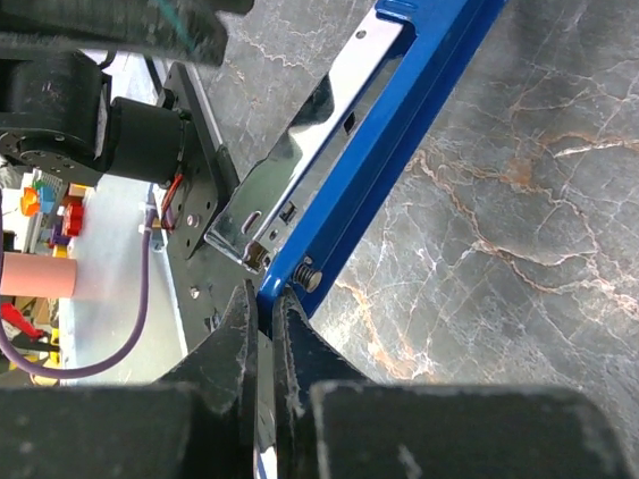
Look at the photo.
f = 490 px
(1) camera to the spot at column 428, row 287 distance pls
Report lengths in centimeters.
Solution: 19.5 cm
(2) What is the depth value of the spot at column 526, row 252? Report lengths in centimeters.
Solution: 16.6 cm
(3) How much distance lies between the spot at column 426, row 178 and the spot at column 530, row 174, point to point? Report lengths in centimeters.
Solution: 4.4 cm
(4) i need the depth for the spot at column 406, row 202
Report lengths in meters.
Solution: 0.210 m
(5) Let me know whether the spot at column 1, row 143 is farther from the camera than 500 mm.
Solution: no
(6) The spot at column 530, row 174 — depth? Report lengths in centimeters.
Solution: 16.8 cm
